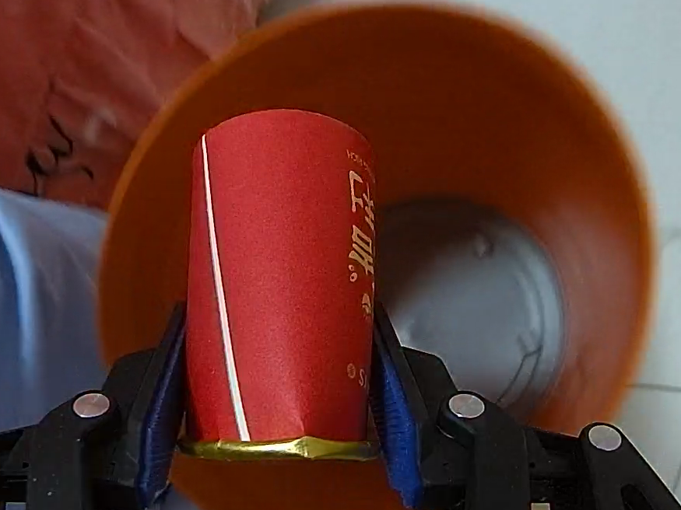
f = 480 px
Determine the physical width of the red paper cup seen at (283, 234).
~0.043 m.
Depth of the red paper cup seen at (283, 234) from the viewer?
~0.106 m.
